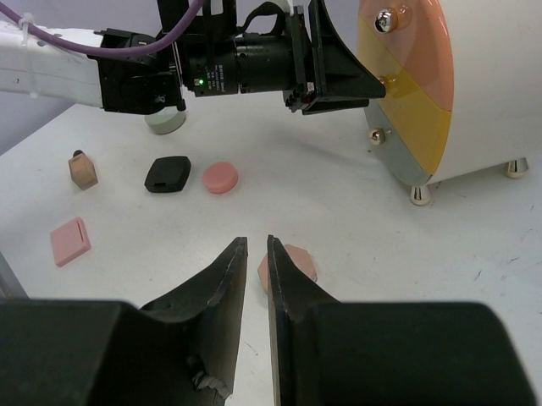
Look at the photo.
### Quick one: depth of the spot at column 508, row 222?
about 38.9 cm

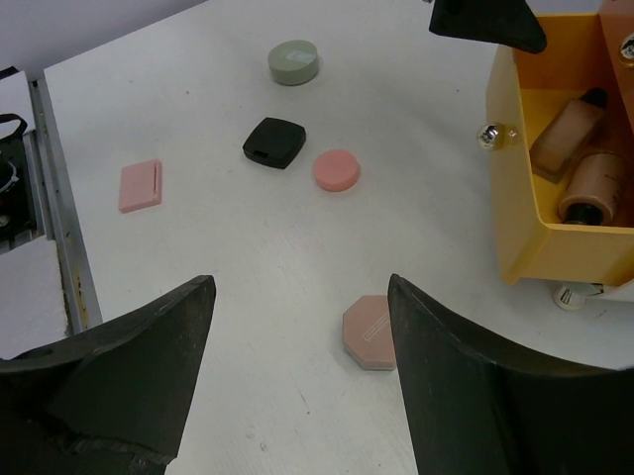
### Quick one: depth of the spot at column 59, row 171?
about 56.6 cm

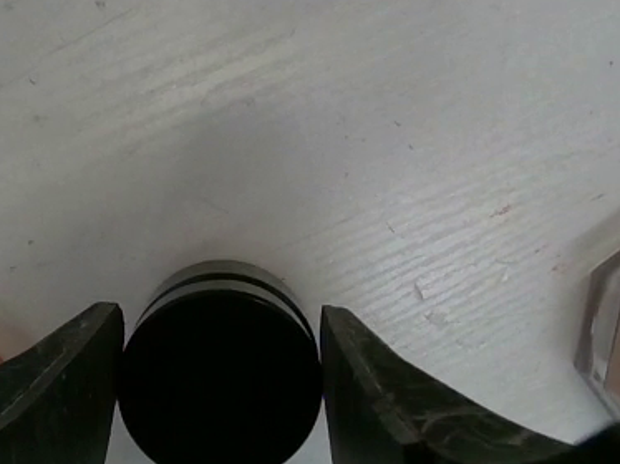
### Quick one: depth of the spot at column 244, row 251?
about 16.8 cm

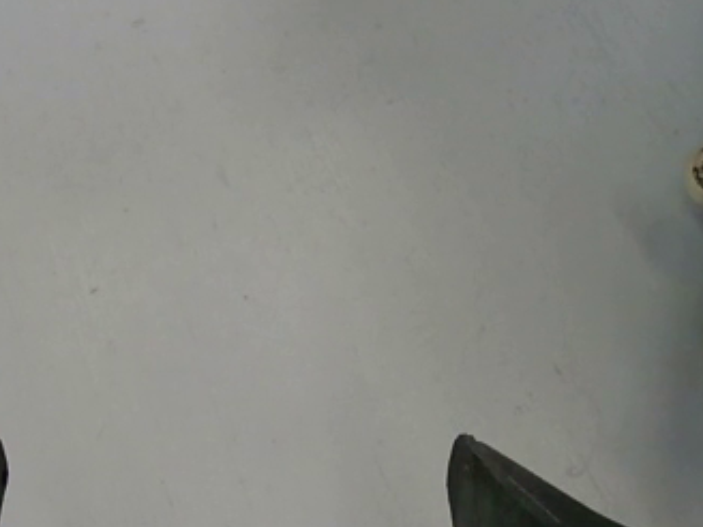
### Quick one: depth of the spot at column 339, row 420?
about 34.0 cm

